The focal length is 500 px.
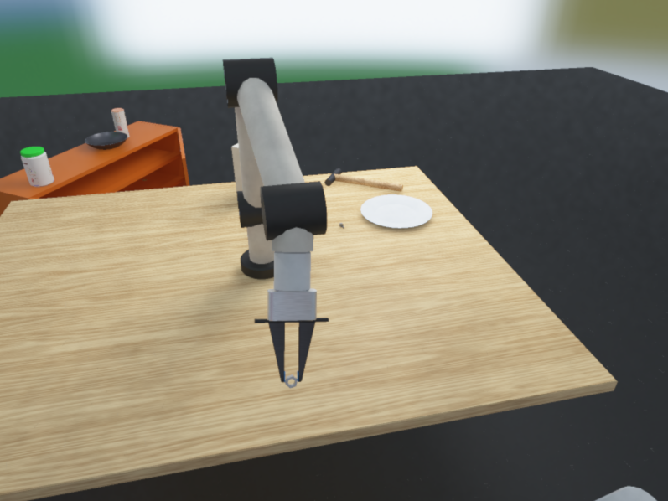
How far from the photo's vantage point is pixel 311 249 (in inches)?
34.01

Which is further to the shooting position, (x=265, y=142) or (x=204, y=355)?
(x=204, y=355)

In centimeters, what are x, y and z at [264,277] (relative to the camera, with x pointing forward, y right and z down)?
(132.8, -18.3, 7.2)

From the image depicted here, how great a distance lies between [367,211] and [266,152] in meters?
0.774

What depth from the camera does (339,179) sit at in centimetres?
185.2

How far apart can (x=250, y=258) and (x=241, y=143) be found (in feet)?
1.129

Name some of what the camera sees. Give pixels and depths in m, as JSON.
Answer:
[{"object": "hammer", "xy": [361, 181], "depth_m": 1.824}, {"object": "plate", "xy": [396, 211], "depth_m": 1.658}]

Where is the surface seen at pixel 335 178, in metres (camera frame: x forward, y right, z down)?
(1.856, 0.006, -0.264)

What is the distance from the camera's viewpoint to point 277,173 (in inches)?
34.39

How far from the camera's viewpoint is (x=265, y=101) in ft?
3.183

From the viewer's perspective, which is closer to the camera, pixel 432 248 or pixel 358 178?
pixel 432 248

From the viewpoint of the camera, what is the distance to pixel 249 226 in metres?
1.273

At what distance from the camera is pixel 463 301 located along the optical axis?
1258 mm

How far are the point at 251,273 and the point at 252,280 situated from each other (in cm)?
1.9

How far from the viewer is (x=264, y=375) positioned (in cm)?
104.3

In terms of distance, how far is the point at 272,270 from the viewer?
1.325 m

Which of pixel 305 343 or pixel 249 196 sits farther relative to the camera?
pixel 249 196

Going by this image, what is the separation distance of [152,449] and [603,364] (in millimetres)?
1828
